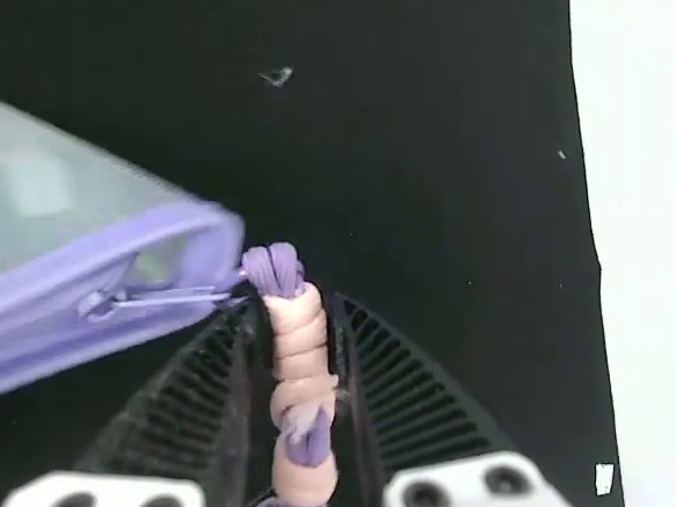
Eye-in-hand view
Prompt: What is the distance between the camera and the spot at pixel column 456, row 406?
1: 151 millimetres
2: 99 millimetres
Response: 2: 99 millimetres

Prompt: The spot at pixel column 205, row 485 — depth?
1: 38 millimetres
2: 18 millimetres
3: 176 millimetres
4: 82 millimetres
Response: 4: 82 millimetres

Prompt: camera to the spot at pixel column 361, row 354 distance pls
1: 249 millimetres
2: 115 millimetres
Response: 2: 115 millimetres

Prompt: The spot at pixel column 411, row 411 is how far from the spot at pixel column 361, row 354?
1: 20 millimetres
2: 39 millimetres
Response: 1: 20 millimetres

